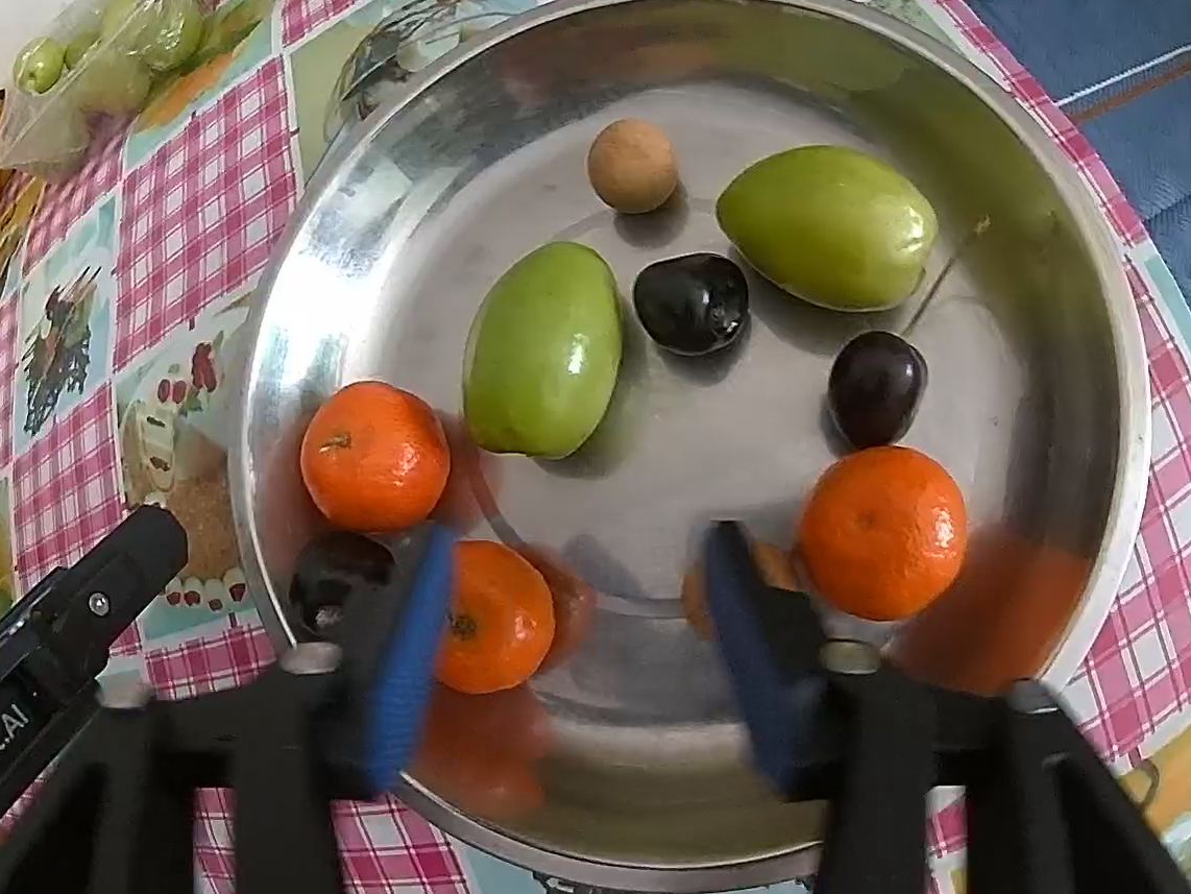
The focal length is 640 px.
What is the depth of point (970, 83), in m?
0.128
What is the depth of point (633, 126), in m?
0.164
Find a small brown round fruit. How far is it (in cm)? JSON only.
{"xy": [631, 158], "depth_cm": 16.3}
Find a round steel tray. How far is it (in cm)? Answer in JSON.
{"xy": [417, 210], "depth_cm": 19.6}
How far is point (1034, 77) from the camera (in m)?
0.155
